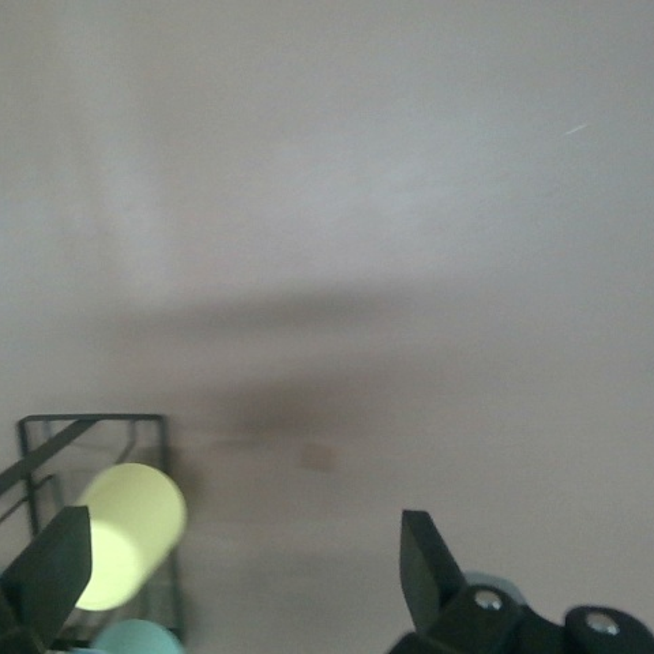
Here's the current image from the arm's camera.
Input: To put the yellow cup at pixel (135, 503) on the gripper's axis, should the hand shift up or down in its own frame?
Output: Down.
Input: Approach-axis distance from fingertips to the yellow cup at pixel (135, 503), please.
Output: Approx. 18.3 centimetres.
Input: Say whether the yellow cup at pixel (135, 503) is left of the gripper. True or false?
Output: True.
